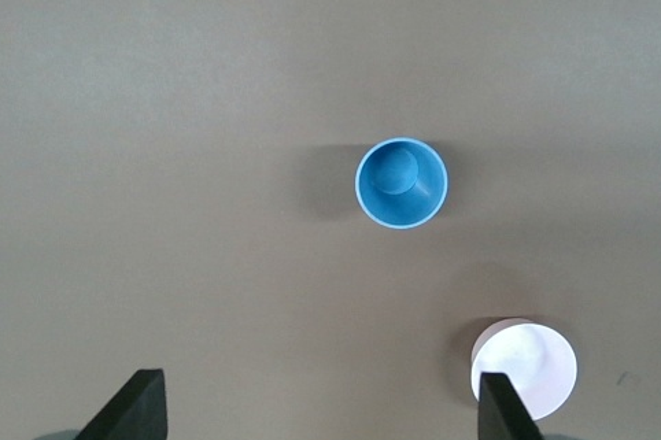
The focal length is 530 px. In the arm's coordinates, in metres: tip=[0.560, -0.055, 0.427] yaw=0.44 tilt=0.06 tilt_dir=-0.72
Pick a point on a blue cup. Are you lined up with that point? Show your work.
Blue cup: pixel (401, 173)
Where the gripper would land: (336, 203)
Error right in the picture ≈ 0.071 m
Error up in the picture ≈ 0.033 m
Picture right, in the arm's axes = (cos(yaw), sin(yaw)) = (cos(0.44), sin(0.44)) = (0.905, 0.426)
Picture up, in the arm's axes = (-sin(yaw), cos(yaw)) = (-0.426, 0.905)
Move = error right * picture right + error up * picture up = 0.071 * (0.905, 0.426) + 0.033 * (-0.426, 0.905) = (0.050, 0.060) m
Target = tip + move = (0.560, -0.055) + (0.050, 0.060) = (0.610, 0.005) m
Distance to move = sqrt(0.050^2 + 0.060^2) = 0.078 m
Lined up (within 0.02 m)? 0.078 >= 0.02, so no
